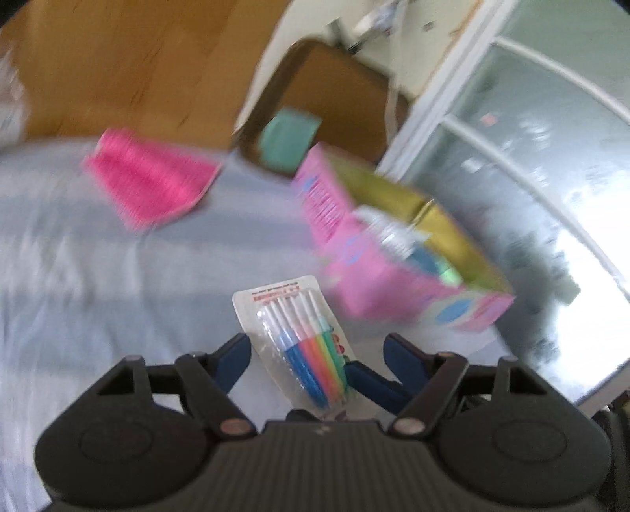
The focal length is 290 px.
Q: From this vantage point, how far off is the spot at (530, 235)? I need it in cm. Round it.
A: about 48 cm
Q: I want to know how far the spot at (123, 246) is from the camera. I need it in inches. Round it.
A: about 8 in
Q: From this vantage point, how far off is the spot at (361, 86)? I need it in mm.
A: about 521 mm
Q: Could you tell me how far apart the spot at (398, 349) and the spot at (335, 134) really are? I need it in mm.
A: about 569 mm
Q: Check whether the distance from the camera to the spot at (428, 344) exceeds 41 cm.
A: no
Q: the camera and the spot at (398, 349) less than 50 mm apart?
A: no
